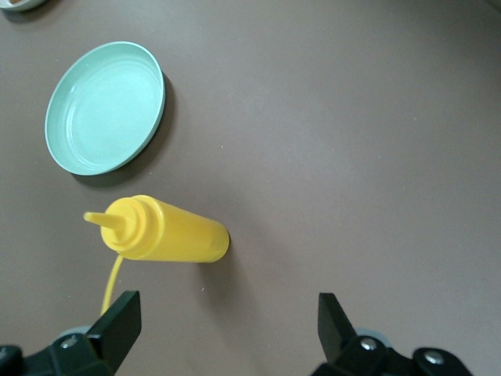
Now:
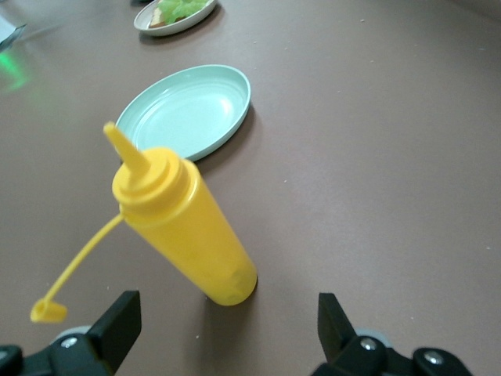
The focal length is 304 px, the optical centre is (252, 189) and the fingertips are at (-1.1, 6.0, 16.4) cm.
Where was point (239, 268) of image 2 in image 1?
[213, 238]
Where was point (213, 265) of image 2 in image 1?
[195, 249]
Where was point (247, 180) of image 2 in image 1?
[191, 155]
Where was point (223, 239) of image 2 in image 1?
[195, 230]
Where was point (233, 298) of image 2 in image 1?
[217, 256]
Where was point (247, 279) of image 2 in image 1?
[222, 239]
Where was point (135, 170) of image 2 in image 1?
[115, 226]
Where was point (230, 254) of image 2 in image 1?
[204, 234]
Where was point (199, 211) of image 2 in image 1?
[172, 230]
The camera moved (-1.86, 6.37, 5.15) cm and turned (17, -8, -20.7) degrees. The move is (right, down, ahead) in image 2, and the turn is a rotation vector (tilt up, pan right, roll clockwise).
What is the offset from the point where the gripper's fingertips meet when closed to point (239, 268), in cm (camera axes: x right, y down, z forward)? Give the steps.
Match in image 1: (213, 238)
Lens distortion: small
Corrected for the turn = (213, 238) rotated by (-17, 8, 20.7) degrees = (220, 324)
Parallax in y = 324 − 268 = 56 px
Pixels from centre = 324 − 189 = 135 px
Depth = (focal length × move down − pixels from centre × move ahead) ÷ parallax = (304 × 6.37 − 135 × 5.15) ÷ 56 = (1936.48 − 695.25) ÷ 56 = 1241.23 ÷ 56 = 22.2 cm
Right of the camera = (x − centre x) × depth ÷ focal length = (239 − 252) × 22.2 ÷ 304 = -0.9 cm
Down from the camera = (y − centre y) × depth ÷ focal length = (268 − 189) × 22.2 ÷ 304 = 5.8 cm
Offset = (right, down, depth) − fingertips = (-0.9, 5.8, 22.2) − (-1.1, 6.0, 16.4) = (0.2, -0.2, 5.8) cm
Between the fingers? no
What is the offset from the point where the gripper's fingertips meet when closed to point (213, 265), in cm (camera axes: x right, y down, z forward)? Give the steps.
Match in image 1: (195, 249)
Lens distortion: small
Corrected for the turn = (195, 249) rotated by (-17, 8, 20.7) degrees = (198, 328)
Parallax in y = 328 − 265 = 63 px
Pixels from centre = 328 − 189 = 139 px
Depth = (focal length × move down − pixels from centre × move ahead) ÷ parallax = (304 × 6.37 − 139 × 5.15) ÷ 63 = (1936.48 − 715.85) ÷ 63 = 1220.63 ÷ 63 = 19.4 cm
Right of the camera = (x − centre x) × depth ÷ focal length = (213 − 252) × 19.4 ÷ 304 = -2.5 cm
Down from the camera = (y − centre y) × depth ÷ focal length = (265 − 189) × 19.4 ÷ 304 = 4.8 cm
Offset = (right, down, depth) − fingertips = (-2.5, 4.8, 19.4) − (-1.1, 6.0, 16.4) = (-1.4, -1.2, 3.0) cm
Between the fingers? no
